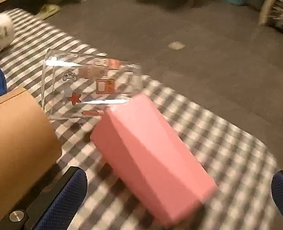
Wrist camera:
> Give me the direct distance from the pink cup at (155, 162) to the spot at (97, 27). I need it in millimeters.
They're about 1366 millimeters apart.
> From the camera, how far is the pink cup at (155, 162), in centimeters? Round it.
Looks like 15 centimeters.
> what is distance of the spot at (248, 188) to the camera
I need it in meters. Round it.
About 0.20 meters.
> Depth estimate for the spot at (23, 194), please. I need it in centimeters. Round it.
I'd say 15 centimeters.
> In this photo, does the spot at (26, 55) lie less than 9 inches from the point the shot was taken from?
No.
